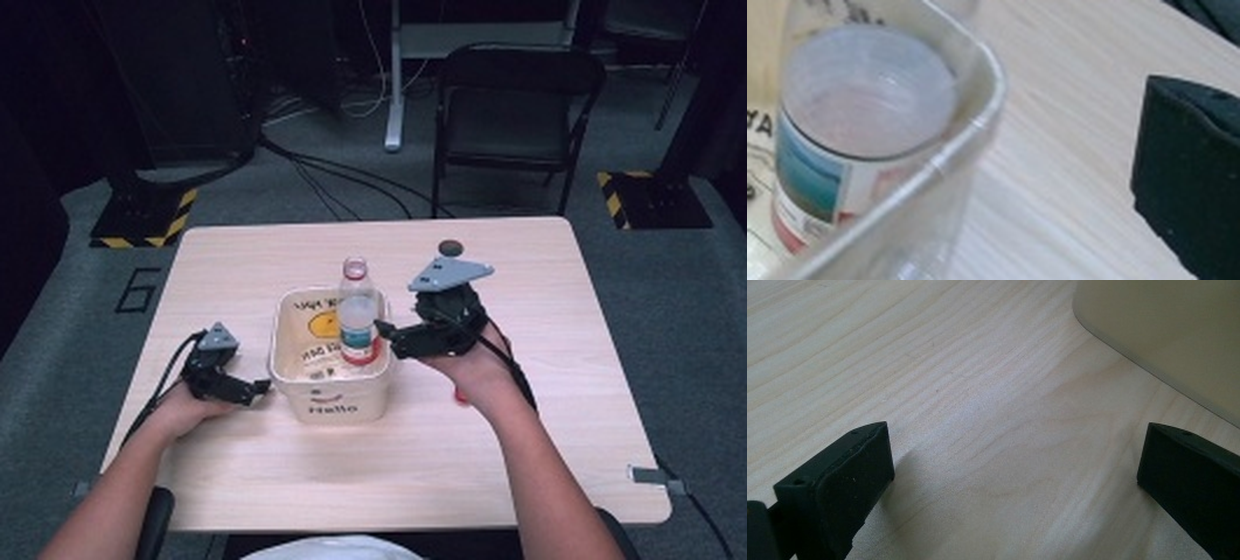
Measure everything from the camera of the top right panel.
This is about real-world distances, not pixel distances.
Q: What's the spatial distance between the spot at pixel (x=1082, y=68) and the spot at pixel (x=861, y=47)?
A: Roughly 0.288 metres.
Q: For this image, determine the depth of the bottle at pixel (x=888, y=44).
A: Its depth is about 0.160 metres.
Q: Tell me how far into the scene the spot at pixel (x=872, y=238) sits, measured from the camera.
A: Around 0.169 metres.
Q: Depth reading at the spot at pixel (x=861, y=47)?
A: The depth is 0.161 metres.
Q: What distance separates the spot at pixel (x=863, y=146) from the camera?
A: I'd estimate 0.184 metres.
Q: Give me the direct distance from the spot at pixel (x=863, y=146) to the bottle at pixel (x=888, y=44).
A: Roughly 0.039 metres in a straight line.
